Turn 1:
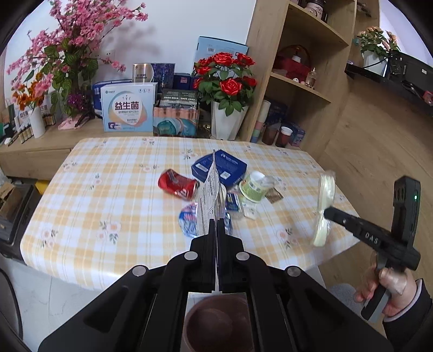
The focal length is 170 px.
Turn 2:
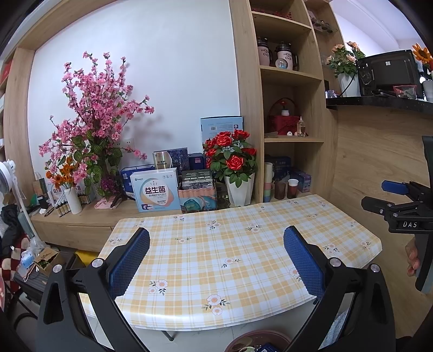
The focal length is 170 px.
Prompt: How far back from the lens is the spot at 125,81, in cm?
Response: Approx. 91.8 centimeters

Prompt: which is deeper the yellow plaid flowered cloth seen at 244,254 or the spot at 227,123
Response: The spot at 227,123

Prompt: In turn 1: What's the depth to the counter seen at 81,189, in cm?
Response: Approx. 37.4 centimeters

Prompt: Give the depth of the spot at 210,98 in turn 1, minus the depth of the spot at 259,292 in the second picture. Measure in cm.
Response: 25.7 centimeters

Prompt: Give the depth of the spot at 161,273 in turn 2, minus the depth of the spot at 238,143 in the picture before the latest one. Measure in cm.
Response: -27.6 centimeters

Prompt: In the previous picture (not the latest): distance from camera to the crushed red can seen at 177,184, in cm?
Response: Approx. 42.9 centimeters

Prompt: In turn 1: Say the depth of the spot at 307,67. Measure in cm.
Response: Approx. 68.5 centimeters

